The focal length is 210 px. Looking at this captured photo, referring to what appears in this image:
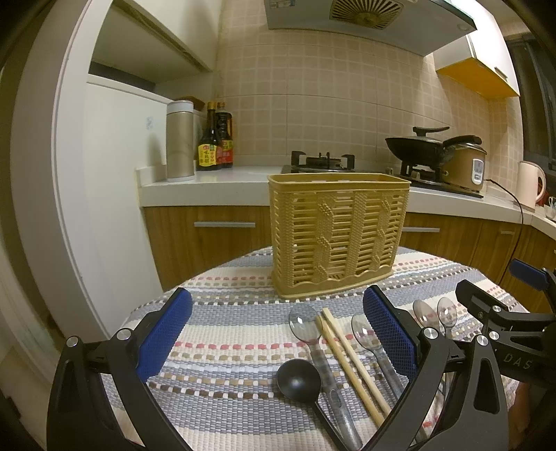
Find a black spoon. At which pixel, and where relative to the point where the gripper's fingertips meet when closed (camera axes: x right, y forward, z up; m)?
(298, 380), offset (0.017, 0.012, -0.087)

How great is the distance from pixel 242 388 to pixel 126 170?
481 millimetres

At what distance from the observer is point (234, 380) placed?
154 mm

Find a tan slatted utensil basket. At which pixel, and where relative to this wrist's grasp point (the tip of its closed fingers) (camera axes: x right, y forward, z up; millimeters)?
(335, 239), offset (67, 111, 24)

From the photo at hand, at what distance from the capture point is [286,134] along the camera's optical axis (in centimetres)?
93.1

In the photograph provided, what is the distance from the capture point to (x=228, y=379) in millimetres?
155

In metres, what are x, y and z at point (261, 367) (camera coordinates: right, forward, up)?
(-0.015, 0.170, -0.128)

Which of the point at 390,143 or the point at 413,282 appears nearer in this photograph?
the point at 413,282

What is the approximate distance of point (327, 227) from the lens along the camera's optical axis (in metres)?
0.234

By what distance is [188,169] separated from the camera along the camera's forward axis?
479 millimetres

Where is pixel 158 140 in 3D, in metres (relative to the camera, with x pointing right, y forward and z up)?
(-0.338, 0.503, 0.256)

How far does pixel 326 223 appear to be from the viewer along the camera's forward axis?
23.2cm

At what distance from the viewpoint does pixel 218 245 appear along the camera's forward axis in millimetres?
491

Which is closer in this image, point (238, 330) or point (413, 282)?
point (238, 330)

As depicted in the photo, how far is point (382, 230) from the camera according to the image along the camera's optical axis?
10.01 inches

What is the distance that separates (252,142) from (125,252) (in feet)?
2.482

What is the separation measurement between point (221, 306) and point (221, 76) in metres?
1.055

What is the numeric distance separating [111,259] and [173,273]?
0.678 feet

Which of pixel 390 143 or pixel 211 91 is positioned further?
pixel 211 91

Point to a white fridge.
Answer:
[115, 180]
